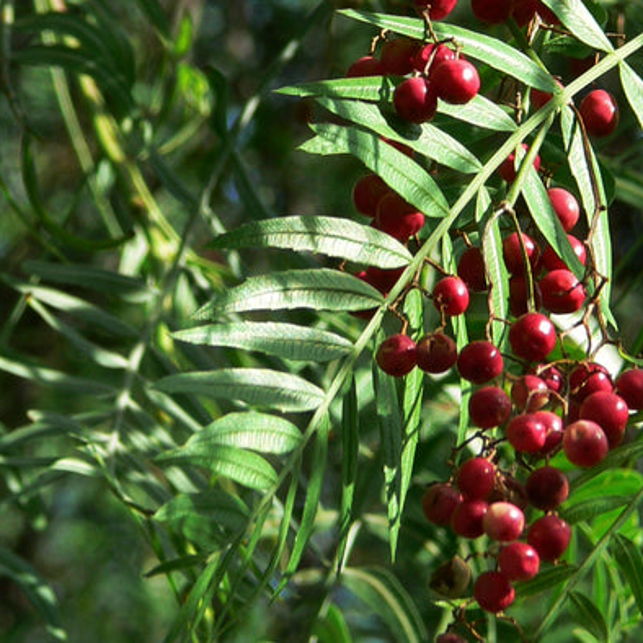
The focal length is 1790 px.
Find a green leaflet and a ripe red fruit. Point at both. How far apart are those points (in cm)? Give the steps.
Green leaflet: pixel (320, 239), depth ≈ 23.1 cm
Ripe red fruit: pixel (606, 413), depth ≈ 23.4 cm
Difference in the image plane ≈ 4.4 cm
Depth difference = 23.4 − 23.1 = 0.3 cm
Distance = √(difference in the image plane² + depth difference²) = √(4.4² + 0.3²) = 4.4 cm
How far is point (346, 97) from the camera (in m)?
0.23
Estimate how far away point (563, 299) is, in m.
0.24
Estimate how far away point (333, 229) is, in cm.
23.3
